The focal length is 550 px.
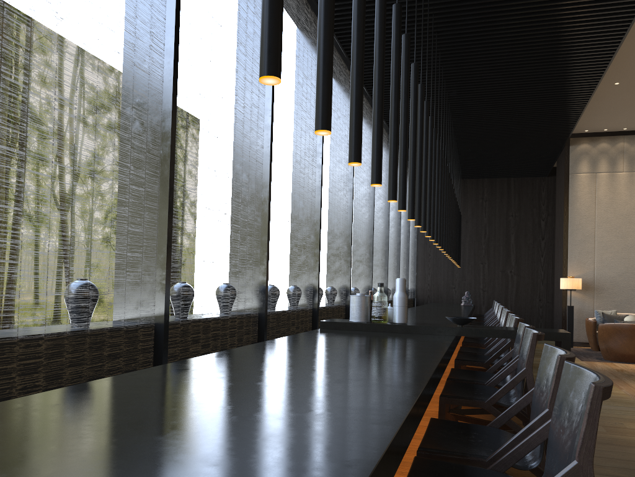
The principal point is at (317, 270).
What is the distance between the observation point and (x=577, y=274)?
10.7 m

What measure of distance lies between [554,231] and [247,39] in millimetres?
11146

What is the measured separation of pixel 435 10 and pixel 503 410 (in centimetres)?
427

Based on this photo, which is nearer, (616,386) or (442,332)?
(442,332)

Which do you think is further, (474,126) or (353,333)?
(474,126)

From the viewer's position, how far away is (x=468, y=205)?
14.3 meters

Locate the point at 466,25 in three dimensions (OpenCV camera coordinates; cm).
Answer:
(164, -271, 606)

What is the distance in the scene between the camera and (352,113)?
245 centimetres

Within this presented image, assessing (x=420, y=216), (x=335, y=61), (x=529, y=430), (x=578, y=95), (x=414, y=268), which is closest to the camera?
(x=529, y=430)

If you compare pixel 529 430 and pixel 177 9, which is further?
pixel 177 9

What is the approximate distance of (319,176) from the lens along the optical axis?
601 cm

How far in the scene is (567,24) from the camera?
595cm

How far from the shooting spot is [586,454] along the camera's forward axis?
4.05 feet

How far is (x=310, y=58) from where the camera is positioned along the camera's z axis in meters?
6.09

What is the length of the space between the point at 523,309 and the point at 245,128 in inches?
436

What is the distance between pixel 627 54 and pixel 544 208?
22.5 feet

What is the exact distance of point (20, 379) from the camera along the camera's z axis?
2214 mm

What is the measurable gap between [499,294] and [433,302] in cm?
166

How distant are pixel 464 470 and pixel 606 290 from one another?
1024 cm

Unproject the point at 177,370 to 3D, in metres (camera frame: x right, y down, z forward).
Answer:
(-0.52, 0.37, 2.03)

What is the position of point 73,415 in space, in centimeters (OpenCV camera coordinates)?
(-58, 35, 131)

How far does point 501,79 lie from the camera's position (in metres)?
7.61

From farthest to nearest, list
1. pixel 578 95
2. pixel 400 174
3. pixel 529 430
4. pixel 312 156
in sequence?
pixel 578 95 → pixel 312 156 → pixel 400 174 → pixel 529 430
